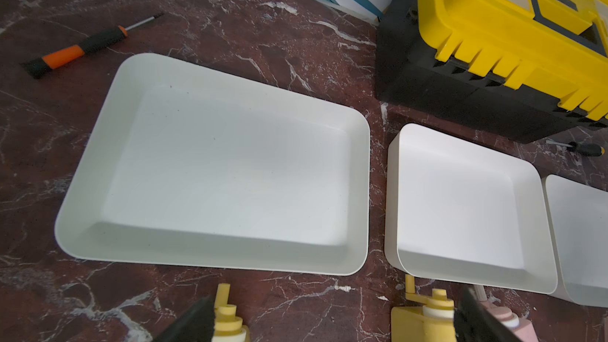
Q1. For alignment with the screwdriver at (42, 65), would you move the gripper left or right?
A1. left

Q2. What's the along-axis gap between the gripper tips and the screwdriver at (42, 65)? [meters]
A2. approx. 0.197 m

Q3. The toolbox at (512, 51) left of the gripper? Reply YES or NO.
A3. NO

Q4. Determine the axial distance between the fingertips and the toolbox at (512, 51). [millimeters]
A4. approx. 228 mm

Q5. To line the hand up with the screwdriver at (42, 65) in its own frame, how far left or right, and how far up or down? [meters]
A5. left by 0.285 m, up by 0.062 m

